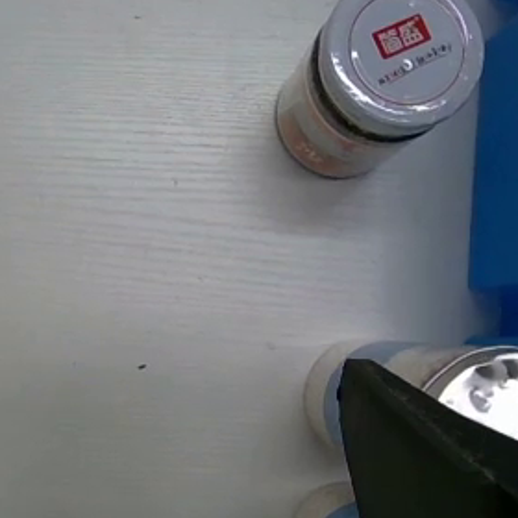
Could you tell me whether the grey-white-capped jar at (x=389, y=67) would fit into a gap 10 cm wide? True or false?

True.

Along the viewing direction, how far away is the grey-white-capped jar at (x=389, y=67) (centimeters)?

About 27.1 cm.

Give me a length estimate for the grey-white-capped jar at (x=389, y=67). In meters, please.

About 0.101 m.

